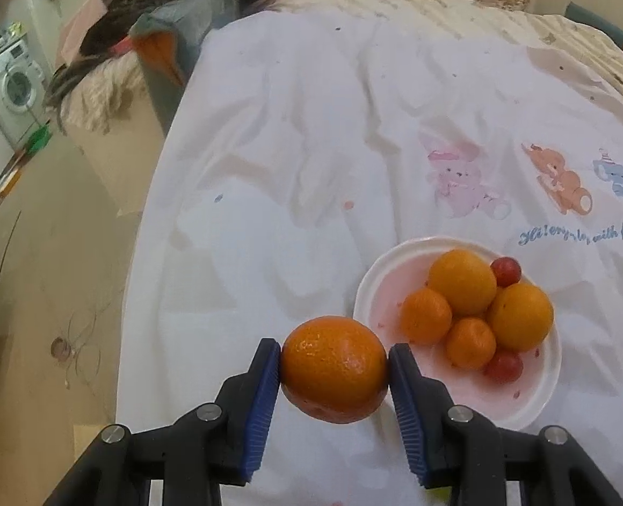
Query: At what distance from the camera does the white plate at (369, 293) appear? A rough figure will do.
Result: 275 mm
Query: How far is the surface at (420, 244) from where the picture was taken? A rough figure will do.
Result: 306 mm
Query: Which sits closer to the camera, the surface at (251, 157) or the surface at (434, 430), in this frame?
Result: the surface at (434, 430)
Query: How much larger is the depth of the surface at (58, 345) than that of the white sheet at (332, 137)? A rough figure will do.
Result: 393 mm
